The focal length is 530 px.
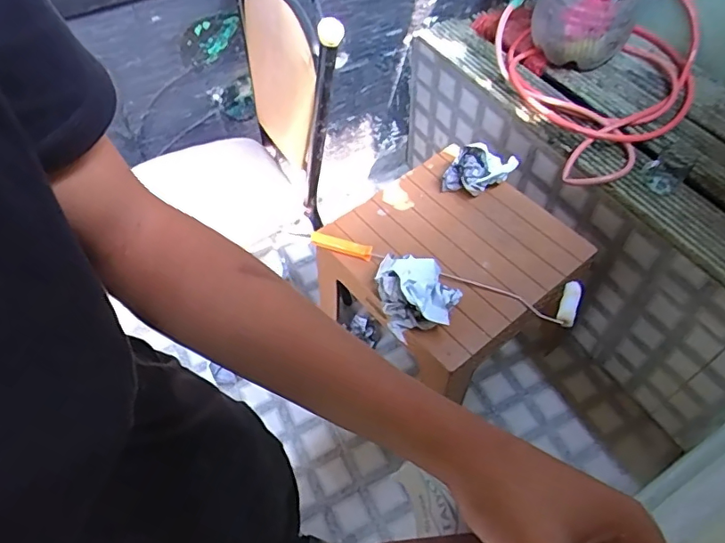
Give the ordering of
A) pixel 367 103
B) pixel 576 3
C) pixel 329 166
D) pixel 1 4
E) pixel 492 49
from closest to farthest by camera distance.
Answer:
1. pixel 1 4
2. pixel 576 3
3. pixel 492 49
4. pixel 367 103
5. pixel 329 166

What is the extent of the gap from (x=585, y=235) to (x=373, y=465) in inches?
30.22

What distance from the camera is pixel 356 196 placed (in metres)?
1.92

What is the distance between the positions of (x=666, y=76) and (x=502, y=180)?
1.430 feet

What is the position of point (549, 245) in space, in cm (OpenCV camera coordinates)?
(41.1, -5.8, 115.4)

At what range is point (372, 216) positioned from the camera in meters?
1.24

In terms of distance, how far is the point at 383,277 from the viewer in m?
1.05

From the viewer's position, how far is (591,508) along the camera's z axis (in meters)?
0.25

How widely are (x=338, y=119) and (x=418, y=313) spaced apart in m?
0.82

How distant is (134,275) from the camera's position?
31.9 cm

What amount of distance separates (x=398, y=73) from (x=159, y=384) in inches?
53.03

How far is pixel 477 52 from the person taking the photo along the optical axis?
1.38 m

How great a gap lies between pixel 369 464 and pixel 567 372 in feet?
1.96

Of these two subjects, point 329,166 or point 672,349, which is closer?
point 672,349

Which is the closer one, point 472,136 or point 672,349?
point 672,349

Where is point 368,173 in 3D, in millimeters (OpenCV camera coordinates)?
(21, -352, 1882)

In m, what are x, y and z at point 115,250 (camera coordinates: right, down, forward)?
(-0.146, -0.012, 0.311)

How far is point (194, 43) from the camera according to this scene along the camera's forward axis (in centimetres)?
121.0

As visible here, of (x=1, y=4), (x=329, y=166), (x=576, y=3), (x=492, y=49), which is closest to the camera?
(x=1, y=4)

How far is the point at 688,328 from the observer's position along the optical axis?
1.09m

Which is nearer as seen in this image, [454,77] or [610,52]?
[610,52]

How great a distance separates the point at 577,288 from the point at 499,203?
28.0cm

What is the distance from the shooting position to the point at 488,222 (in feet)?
3.96
